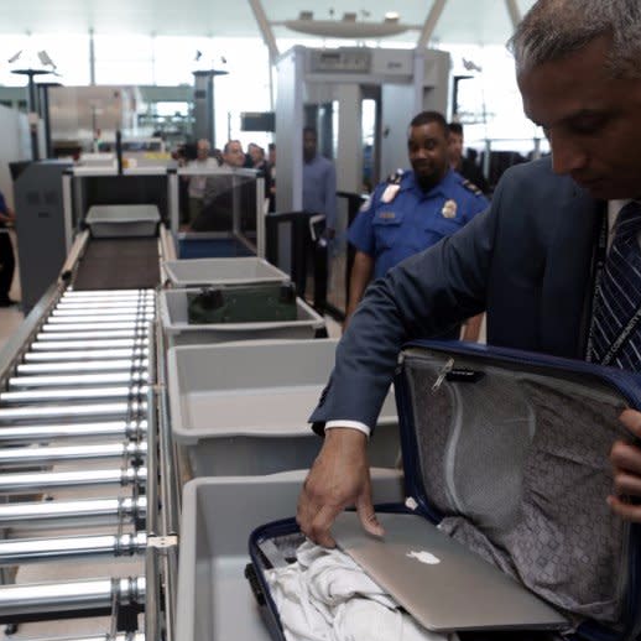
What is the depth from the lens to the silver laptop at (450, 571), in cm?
89.6
